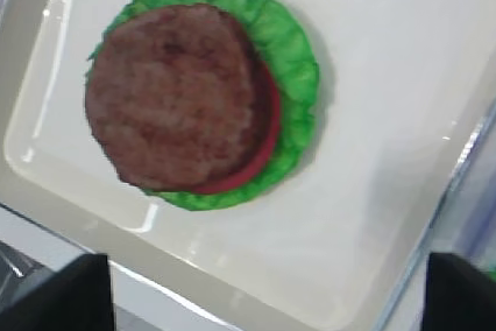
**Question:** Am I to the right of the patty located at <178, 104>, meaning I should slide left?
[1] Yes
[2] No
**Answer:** 1

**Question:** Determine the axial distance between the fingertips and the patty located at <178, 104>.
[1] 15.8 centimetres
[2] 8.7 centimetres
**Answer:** 1

